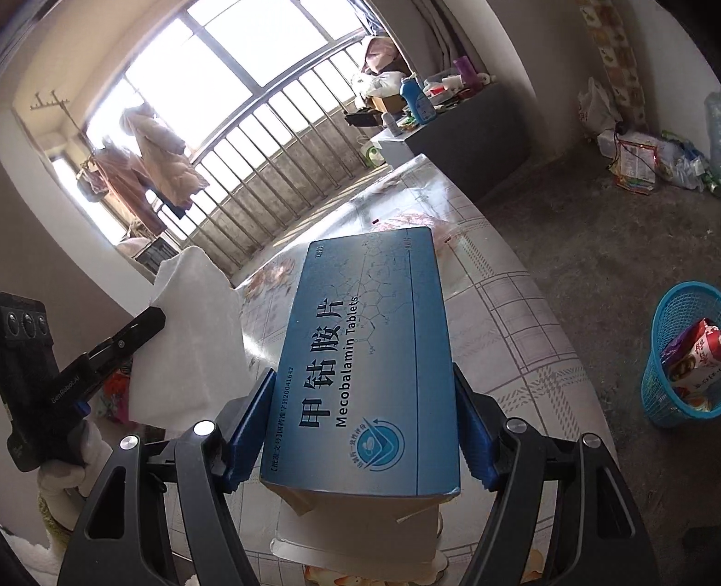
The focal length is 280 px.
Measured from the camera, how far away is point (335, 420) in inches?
3.42

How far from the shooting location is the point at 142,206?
1.48 meters

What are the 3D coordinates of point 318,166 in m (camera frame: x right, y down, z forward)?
(-0.355, -1.083, 2.238)

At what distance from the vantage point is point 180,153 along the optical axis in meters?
1.44

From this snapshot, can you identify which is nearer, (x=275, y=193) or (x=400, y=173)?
(x=400, y=173)

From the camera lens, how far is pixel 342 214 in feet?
1.71

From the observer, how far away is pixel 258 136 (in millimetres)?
1959

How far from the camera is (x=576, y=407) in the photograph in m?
0.13

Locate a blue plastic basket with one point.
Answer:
[688,356]

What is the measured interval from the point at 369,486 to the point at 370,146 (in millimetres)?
2403

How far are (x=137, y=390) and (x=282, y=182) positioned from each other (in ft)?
7.89

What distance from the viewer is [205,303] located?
6.91 inches

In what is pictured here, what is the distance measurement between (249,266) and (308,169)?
3.358 feet

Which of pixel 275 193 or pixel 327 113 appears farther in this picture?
pixel 275 193

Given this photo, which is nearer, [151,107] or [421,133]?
[421,133]

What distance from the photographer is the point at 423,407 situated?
0.08 m

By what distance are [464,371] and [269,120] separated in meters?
2.38

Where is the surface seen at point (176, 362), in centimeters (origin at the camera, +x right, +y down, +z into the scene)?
(-11.7, 4.4, 14.9)

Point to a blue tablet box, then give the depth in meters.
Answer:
[361, 342], 0.106 meters
